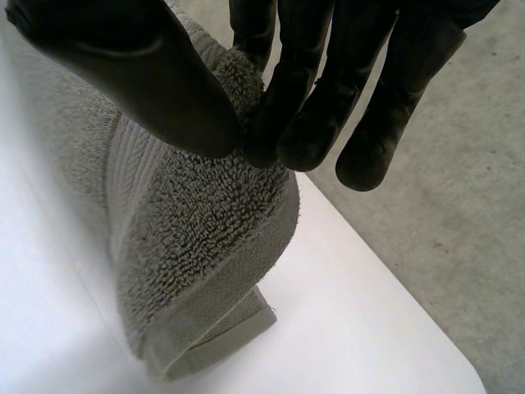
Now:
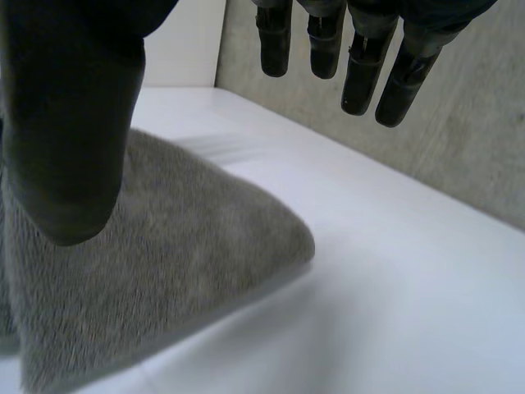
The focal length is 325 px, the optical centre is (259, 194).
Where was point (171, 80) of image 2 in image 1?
out of view
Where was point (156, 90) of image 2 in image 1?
out of view
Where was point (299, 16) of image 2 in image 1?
out of view
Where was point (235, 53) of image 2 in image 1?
out of view
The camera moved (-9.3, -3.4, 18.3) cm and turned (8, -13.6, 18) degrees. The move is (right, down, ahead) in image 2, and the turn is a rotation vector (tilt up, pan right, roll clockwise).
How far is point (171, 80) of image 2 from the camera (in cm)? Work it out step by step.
Match in image 1: out of view, so can't triangulate
Estimated depth ~ 78.1 cm
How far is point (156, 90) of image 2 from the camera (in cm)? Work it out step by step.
Match in image 1: out of view, so can't triangulate
Estimated depth ~ 74.2 cm
